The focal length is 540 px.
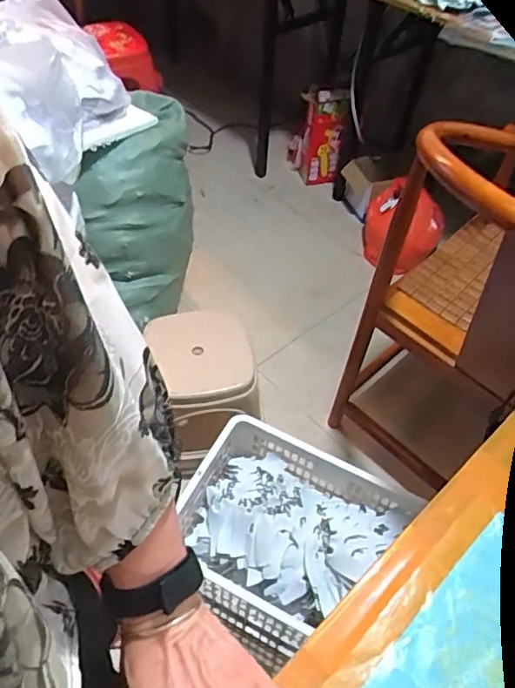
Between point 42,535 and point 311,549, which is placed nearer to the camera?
point 42,535

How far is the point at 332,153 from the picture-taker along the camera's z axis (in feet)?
6.429

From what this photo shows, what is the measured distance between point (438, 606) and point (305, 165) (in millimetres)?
1746

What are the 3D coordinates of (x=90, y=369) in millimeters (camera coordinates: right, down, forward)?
(-76, 12, 245)

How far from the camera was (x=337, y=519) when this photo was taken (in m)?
1.023

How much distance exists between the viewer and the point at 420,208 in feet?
5.625

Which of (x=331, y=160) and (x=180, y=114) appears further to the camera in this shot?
(x=331, y=160)

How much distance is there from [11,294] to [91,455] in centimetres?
8.7

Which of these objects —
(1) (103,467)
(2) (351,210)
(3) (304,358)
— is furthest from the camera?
(2) (351,210)

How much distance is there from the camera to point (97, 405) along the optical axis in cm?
25.3

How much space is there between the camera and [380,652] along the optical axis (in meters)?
0.400

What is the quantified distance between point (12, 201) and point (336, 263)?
1.560 meters

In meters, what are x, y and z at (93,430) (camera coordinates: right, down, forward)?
(-0.079, 0.042, 0.260)

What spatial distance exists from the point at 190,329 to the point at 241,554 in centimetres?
46.1

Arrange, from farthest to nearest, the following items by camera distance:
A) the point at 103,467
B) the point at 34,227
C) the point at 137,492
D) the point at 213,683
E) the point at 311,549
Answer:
the point at 311,549
the point at 213,683
the point at 137,492
the point at 103,467
the point at 34,227

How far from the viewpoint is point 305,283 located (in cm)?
162.3

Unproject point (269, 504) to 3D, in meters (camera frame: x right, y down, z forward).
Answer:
(0.023, 0.310, 1.042)

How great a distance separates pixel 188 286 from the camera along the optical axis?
1.551 meters

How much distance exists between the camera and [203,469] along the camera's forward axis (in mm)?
1016

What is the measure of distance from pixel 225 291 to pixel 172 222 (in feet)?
0.917

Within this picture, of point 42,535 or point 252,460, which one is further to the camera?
point 252,460

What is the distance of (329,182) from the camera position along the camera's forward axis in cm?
200.9

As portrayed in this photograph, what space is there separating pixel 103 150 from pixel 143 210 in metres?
0.158
